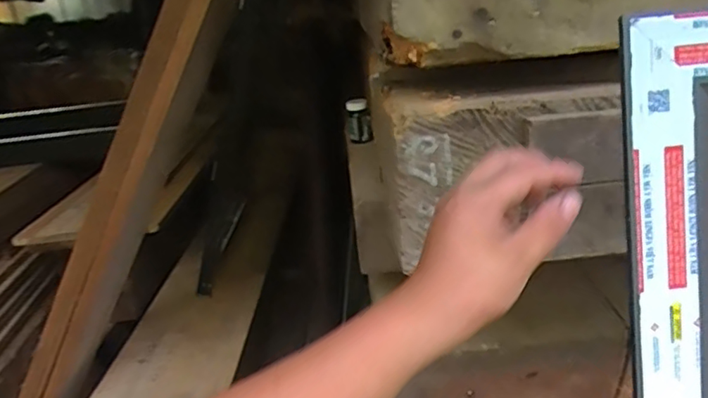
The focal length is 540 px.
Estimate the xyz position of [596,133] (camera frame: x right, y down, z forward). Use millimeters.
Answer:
(265, -72, 588)

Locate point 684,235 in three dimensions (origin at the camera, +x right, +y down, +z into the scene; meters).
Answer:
(0.270, 0.030, 0.441)

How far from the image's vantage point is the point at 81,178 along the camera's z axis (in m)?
2.234

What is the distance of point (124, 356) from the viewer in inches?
64.90

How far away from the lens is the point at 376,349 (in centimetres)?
33.9

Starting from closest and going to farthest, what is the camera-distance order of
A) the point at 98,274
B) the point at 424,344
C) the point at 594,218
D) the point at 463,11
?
the point at 424,344 → the point at 463,11 → the point at 594,218 → the point at 98,274

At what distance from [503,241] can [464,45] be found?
295 millimetres

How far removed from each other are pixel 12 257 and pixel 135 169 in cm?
150.0

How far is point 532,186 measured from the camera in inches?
13.65

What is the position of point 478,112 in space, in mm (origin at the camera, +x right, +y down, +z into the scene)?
(137, -95, 590)

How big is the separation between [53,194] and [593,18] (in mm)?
2251

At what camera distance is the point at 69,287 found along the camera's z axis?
48.15 inches

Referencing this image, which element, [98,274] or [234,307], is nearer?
[98,274]

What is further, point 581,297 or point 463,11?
point 581,297

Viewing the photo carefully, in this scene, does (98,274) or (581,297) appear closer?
(581,297)

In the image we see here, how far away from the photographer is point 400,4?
529 mm

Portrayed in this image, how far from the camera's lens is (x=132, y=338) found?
1.697 meters

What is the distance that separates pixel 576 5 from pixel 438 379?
2.272ft

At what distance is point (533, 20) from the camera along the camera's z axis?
0.552 metres

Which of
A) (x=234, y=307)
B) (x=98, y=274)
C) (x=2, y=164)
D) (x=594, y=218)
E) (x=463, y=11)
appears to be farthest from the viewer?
(x=2, y=164)

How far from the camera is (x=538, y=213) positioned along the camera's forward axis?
0.341 meters

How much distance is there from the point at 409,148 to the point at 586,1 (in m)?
0.234

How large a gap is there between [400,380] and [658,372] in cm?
25.4
